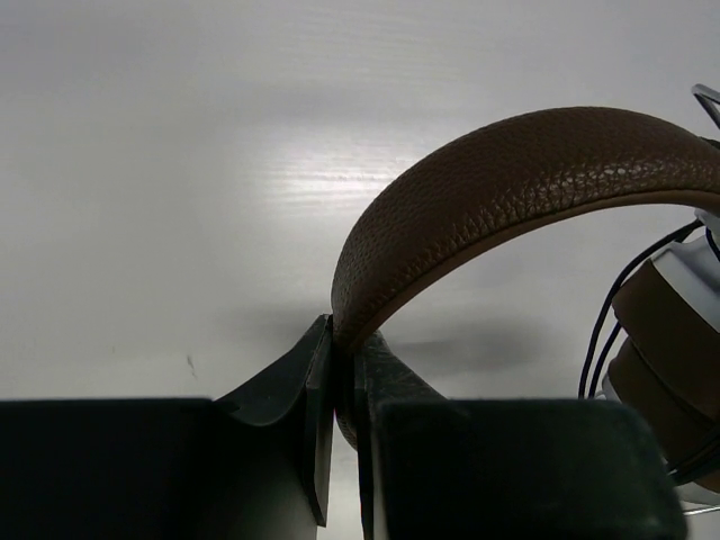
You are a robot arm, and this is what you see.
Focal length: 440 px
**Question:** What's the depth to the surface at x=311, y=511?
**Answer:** 3.1 inches

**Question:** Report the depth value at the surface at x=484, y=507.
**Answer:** 1.1 inches

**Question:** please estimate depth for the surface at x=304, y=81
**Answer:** 9.7 inches

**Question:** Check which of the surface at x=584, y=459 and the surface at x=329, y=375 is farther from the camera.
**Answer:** the surface at x=329, y=375

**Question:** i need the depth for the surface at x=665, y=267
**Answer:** 6.1 inches

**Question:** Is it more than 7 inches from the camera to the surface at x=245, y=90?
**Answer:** yes

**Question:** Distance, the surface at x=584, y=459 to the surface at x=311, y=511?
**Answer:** 2.5 inches

